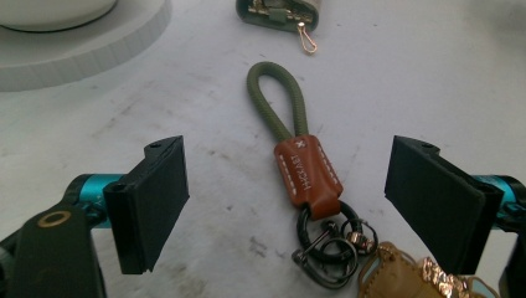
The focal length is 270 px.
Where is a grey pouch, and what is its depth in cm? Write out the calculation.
Position in the image: (278, 15)
Endpoints: (238, 16), (318, 16)
Size in the image = 318 - 238 = 80 px
Real size: about 5.9 cm
Depth = focal length * real size / size in the image = 270 * 5.9 / 80 = 19.9 cm
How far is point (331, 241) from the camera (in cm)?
11.1
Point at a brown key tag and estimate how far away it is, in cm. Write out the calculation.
Position in the image: (314, 189)
Endpoints: (289, 139), (328, 216)
Size in the image = sqrt((328 - 289)^2 + (216 - 139)^2) = 86 px
Real size: about 4.0 cm
Depth = focal length * real size / size in the image = 270 * 4.0 / 86 = 12.6 cm
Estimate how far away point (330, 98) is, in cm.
16.9
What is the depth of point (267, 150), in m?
0.141
